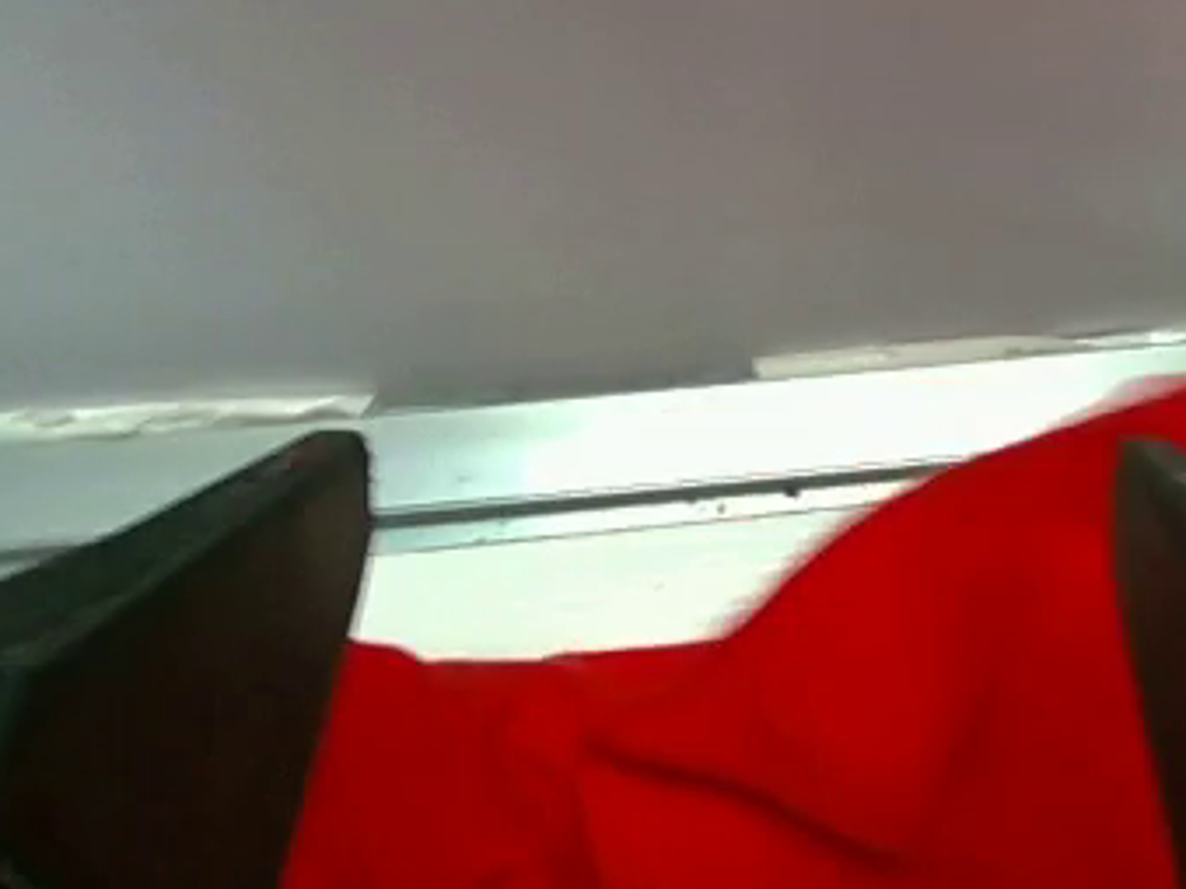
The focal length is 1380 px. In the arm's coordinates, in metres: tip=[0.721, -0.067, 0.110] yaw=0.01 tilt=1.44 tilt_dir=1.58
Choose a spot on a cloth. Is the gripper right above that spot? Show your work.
Cloth: at (820, 876)
Going straight down, the gripper lands at: (735, 682)
Error right in the image ≈ 0.014 m
Error up in the image ≈ -0.028 m
Image right, in the arm's axes = (cos(yaw), sin(yaw)) = (cos(0.01), sin(0.01)) = (1.000, 0.010)
Image up, in the arm's axes = (-sin(yaw), cos(yaw)) = (-0.010, 1.000)
Move = error right × image right + error up × image up = 0.014 × (1.000, 0.010) + (-0.028) × (-0.010, 1.000) = (0.014, -0.028) m
Goal = tip + move = (0.721, -0.067) + (0.014, -0.028) = (0.735, -0.095) m
Length of the move = √(0.014² + (-0.028)²) = 0.031 m
Lined up (within 0.02 m)? 0.031 ≥ 0.02, so no
